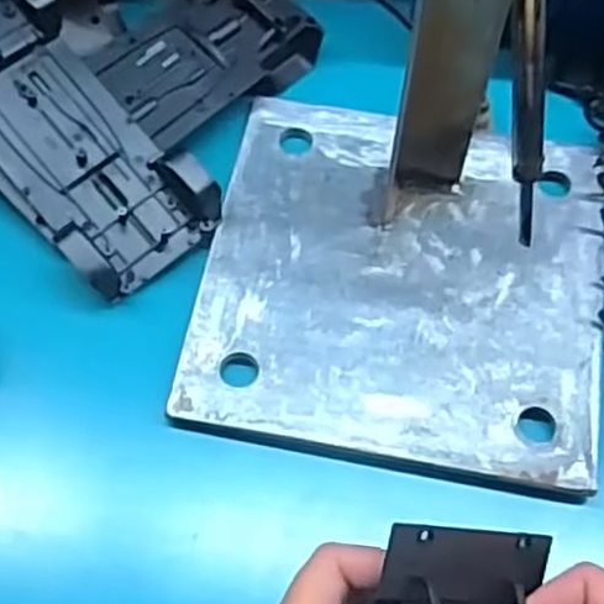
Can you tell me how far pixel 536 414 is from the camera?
38.9 cm

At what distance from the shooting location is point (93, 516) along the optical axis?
36.7cm

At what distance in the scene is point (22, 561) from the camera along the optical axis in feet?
1.18

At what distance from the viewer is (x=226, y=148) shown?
467 millimetres

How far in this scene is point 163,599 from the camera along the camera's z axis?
35.5cm

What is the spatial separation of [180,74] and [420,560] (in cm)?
30.2

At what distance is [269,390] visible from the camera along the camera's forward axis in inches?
15.34

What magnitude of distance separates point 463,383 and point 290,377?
8.0cm

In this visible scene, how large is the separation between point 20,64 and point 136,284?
0.13 meters

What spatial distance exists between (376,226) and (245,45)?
0.413 feet

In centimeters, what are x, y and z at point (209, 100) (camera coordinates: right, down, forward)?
(-4.9, -10.5, 45.8)

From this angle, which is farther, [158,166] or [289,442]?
[158,166]

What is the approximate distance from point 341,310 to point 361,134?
11.5 centimetres

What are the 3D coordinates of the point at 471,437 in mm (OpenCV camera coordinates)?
(75, 61, 380)

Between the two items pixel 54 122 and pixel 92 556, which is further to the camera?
pixel 54 122

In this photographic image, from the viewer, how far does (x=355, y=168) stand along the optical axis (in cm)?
45.5

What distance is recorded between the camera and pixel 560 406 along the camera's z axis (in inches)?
15.30

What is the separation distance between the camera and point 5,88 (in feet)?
1.41

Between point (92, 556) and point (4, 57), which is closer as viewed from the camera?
point (92, 556)

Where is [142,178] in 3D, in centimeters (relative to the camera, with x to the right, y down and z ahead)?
(-8.0, -6.1, 43.5)

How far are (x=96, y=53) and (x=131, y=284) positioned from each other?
0.13 meters
